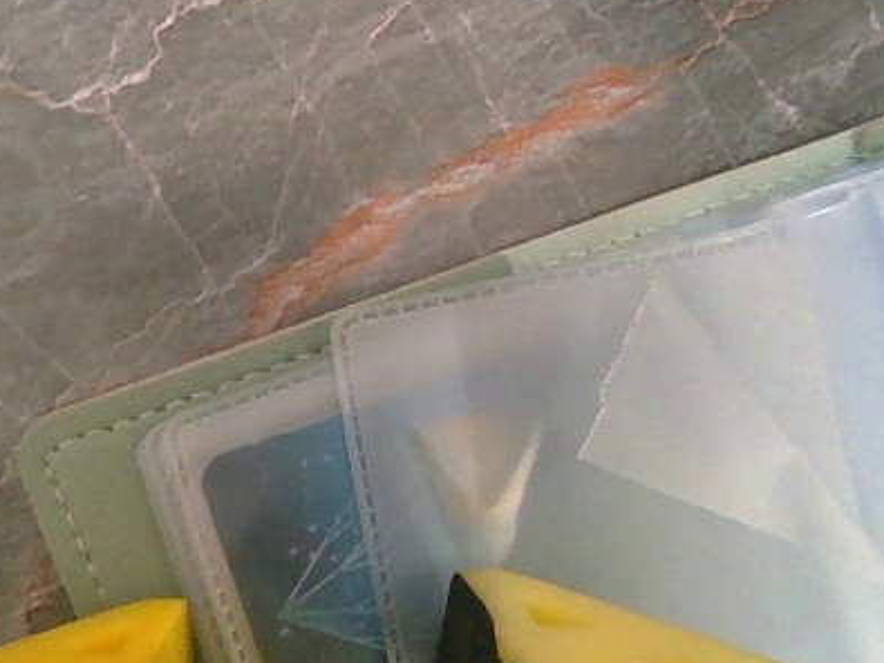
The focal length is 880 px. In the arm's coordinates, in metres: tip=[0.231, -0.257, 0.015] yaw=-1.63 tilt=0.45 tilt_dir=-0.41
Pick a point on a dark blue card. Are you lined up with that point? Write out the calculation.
Dark blue card: at (303, 561)
Spot straight below the gripper: (319, 606)
Offset right in the image ≈ -0.001 m
Offset up in the image ≈ 0.005 m
Image right, in the arm's axes = (cos(yaw), sin(yaw)) = (cos(-1.63), sin(-1.63)) = (-0.059, -0.998)
Image up, in the arm's axes = (-sin(yaw), cos(yaw)) = (0.998, -0.059)
Move = offset right × image right + offset up × image up = -0.001 × (-0.059, -0.998) + 0.005 × (0.998, -0.059) = (0.005, 0.001) m
Goal = tip + move = (0.231, -0.257) + (0.005, 0.001) = (0.236, -0.256) m
Length of the move = √(0.005² + 0.001²) = 0.005 m
Lined up (within 0.02 m)? 0.005 < 0.02, so yes
